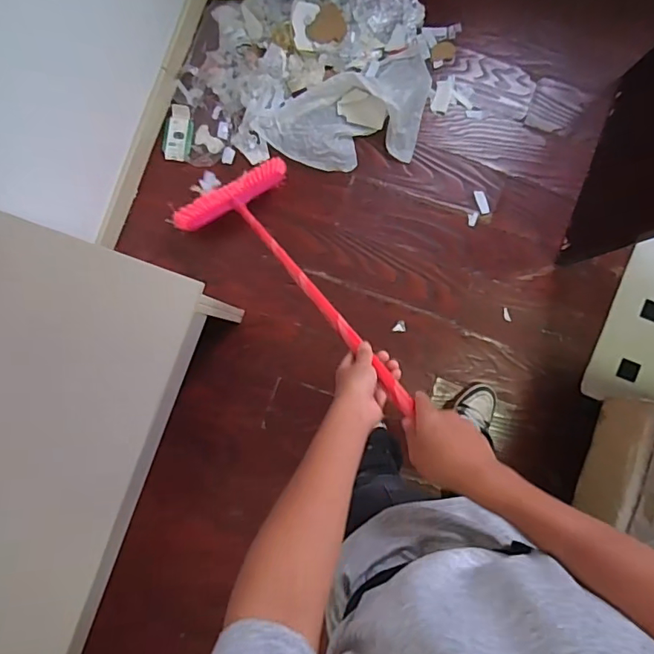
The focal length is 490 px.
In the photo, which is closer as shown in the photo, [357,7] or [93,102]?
[93,102]

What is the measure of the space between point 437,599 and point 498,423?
1058 mm

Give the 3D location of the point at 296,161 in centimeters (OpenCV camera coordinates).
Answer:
(-8.5, -45.4, 134.9)

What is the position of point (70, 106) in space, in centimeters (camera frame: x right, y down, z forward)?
(-58.7, -50.5, 112.6)

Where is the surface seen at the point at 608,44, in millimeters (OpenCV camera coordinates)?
(794, -797, 1388)

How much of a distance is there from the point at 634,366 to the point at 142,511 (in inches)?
54.39

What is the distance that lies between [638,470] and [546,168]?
32.00 inches

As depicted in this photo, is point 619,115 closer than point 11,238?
No

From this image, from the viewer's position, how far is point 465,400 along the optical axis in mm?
1289

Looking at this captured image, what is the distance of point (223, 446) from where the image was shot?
1374 mm

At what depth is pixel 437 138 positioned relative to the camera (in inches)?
54.29

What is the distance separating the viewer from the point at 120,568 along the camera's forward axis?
4.284 ft

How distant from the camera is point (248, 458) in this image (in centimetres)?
138.8

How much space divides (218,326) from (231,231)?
10.07 inches

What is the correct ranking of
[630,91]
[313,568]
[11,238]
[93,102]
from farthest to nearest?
[630,91] → [93,102] → [11,238] → [313,568]

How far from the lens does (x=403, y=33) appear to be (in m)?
1.37

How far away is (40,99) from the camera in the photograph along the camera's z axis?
1.05 m

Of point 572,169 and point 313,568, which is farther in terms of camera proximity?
point 572,169

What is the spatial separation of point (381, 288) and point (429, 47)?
0.69m

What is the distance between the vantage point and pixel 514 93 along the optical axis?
137.8 centimetres

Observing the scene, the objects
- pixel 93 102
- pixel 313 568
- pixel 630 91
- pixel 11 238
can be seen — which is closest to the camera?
pixel 313 568

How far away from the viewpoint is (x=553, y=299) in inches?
52.94

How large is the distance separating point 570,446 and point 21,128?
1.49 m
